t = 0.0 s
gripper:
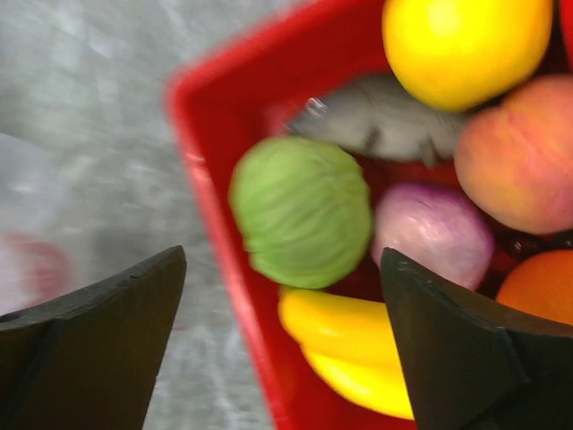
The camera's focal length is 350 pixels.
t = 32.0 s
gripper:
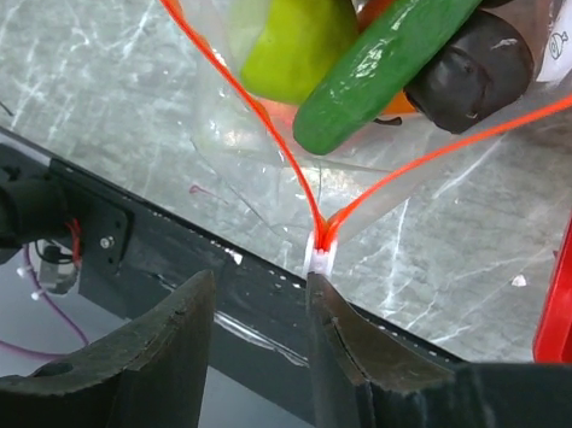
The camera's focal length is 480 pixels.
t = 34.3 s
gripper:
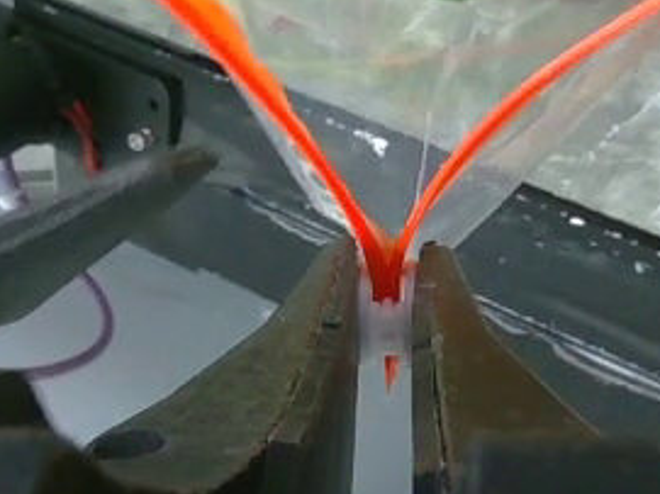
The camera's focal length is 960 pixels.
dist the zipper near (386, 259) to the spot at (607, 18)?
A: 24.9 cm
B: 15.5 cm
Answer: A
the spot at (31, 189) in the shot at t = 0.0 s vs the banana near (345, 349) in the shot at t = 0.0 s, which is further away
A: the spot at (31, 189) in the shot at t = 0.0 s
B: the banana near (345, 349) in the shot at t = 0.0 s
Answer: A
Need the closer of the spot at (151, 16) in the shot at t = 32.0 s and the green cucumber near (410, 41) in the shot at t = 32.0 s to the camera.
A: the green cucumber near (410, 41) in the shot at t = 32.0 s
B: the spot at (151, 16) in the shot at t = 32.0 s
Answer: A
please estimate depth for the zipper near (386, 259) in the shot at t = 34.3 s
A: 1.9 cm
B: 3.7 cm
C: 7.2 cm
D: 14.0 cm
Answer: D
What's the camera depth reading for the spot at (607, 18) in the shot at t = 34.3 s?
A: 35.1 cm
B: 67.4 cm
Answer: A
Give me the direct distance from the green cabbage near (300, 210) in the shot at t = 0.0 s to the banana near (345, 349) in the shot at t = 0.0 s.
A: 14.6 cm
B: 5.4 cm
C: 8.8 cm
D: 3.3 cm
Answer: C
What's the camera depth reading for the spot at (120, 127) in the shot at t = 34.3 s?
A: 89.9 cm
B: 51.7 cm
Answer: B
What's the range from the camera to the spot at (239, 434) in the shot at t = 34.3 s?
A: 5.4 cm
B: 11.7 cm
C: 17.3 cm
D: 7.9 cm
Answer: D
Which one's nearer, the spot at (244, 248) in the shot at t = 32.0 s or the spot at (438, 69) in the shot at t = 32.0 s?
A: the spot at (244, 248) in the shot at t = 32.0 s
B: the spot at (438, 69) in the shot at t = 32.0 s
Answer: B
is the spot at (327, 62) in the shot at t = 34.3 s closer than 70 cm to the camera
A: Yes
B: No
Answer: A
